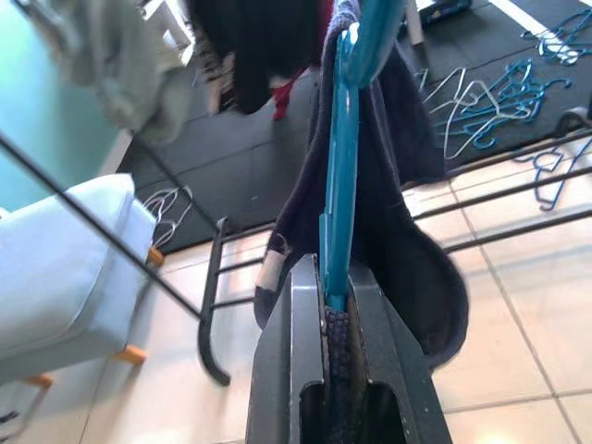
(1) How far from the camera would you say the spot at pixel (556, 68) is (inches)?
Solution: 46.3 in
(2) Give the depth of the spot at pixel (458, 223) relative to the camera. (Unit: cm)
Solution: 95.1 cm
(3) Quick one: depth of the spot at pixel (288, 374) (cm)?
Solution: 6.6 cm
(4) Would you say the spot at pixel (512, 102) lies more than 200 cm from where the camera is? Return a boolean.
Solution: False
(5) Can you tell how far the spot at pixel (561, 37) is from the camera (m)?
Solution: 1.271 m
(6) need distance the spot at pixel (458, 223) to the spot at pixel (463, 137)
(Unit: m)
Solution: 0.312 m
